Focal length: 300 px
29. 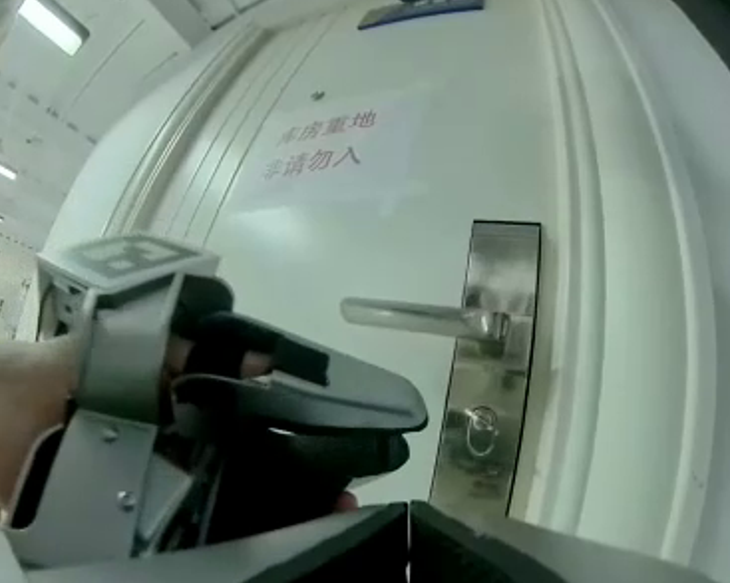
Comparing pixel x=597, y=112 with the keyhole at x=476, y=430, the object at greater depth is pixel x=597, y=112.
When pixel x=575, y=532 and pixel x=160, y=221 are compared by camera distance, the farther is pixel x=160, y=221.
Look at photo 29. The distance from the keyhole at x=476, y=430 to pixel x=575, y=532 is 11.0 cm.
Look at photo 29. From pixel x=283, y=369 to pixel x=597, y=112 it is 39.1 cm.
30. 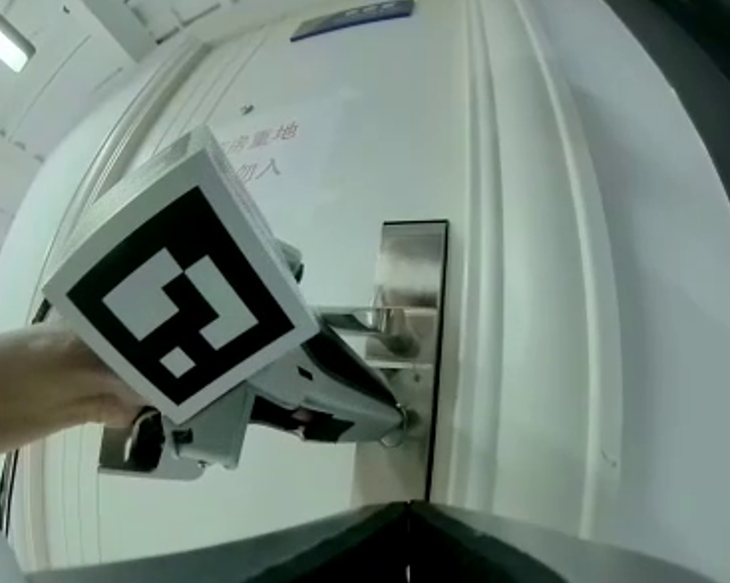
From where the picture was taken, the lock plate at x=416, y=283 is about 28.3 cm away.
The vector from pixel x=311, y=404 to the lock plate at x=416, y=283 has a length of 17.8 cm.
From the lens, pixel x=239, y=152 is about 49.9 cm away.
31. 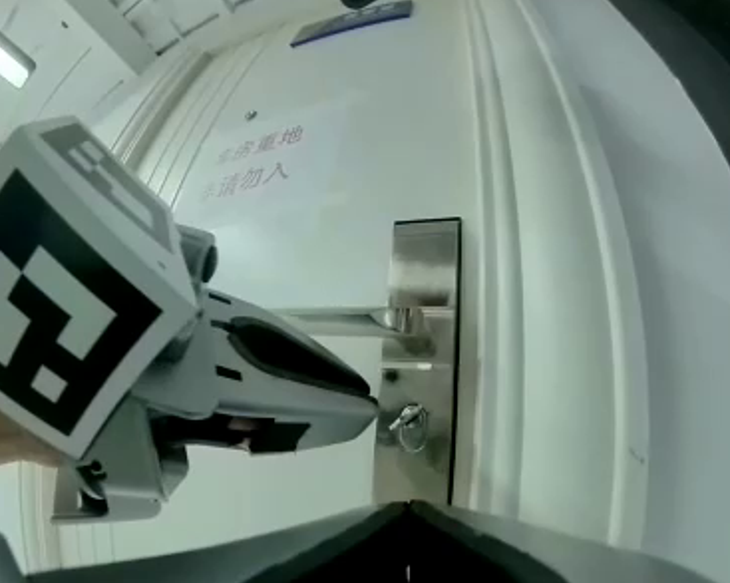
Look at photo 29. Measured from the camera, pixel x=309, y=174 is 45.7 cm away.
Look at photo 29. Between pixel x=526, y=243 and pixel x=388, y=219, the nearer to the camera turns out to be pixel x=526, y=243.
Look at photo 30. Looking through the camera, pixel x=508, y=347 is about 20.0 cm away.
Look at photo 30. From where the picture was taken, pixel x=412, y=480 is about 20.5 cm away.
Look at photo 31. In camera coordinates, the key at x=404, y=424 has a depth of 22.4 cm.
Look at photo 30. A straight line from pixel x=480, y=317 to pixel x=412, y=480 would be 14.3 cm long.
